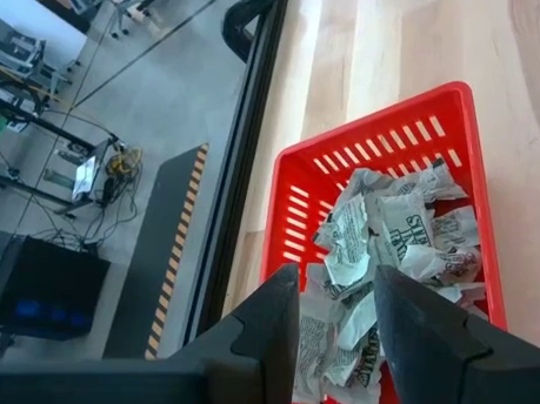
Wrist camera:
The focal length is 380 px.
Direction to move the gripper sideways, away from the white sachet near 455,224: left.
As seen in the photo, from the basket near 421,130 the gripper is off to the left.
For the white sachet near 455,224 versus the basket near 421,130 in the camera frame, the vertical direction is down.
